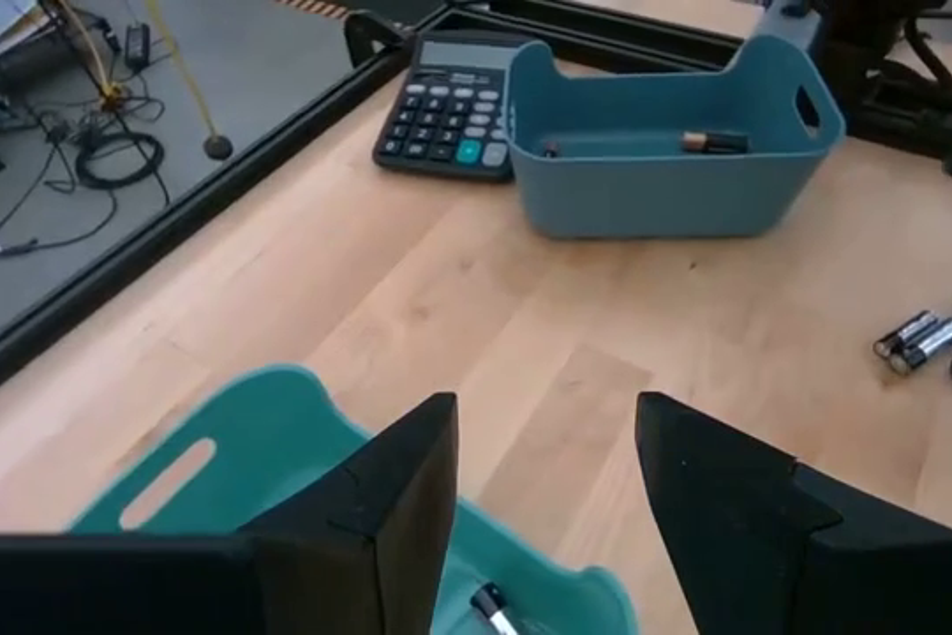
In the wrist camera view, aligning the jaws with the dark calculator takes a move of 54 mm left and 37 mm up.
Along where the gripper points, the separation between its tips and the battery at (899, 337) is 208 mm.
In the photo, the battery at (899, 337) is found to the right of the gripper.
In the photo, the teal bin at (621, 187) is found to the right of the gripper.
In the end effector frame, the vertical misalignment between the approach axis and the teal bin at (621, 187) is 13 mm up.
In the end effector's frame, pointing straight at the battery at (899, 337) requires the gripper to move down.
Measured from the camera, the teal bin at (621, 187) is 354 mm away.
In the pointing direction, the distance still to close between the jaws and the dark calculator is 380 mm.
